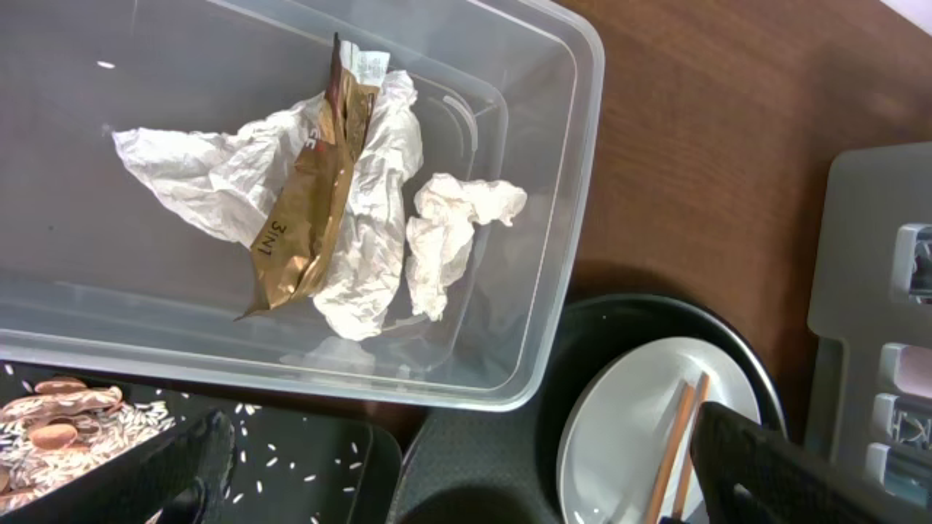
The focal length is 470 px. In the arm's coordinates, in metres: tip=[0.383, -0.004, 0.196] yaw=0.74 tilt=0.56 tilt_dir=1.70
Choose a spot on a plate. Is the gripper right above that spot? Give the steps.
Plate: pixel (613, 443)
Spot straight below the gripper: (359, 323)
Gap right in the image ≈ 0.193 m
Gap up in the image ≈ -0.103 m
Image right, in the arm's axes = (cos(yaw), sin(yaw)) = (cos(0.74), sin(0.74)) = (0.738, 0.674)
Image up, in the arm's axes = (-sin(yaw), cos(yaw)) = (-0.674, 0.738)
Move = gap right × image right + gap up × image up = 0.193 × (0.738, 0.674) + (-0.103) × (-0.674, 0.738) = (0.212, 0.054) m
Target = tip + move = (0.383, -0.004) + (0.212, 0.054) = (0.595, 0.050) m
Distance to move = √(0.212² + 0.054²) = 0.219 m
Lined up (within 0.02 m)? 0.219 ≥ 0.02, so no
